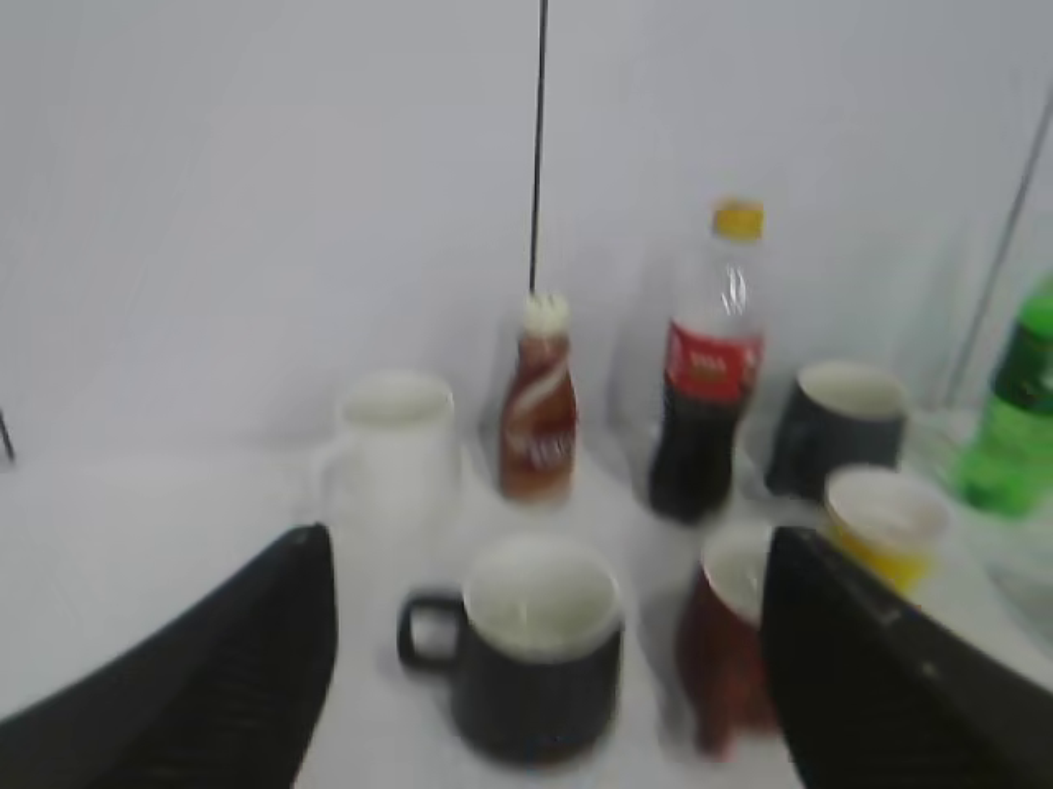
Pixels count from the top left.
Set the gripper width for the cup at column 532, row 666: how wide is it (cm)? -> around 10.3 cm
Out of the bottle at column 714, row 346 and the cup at column 532, row 666, which is closer in? -> the cup
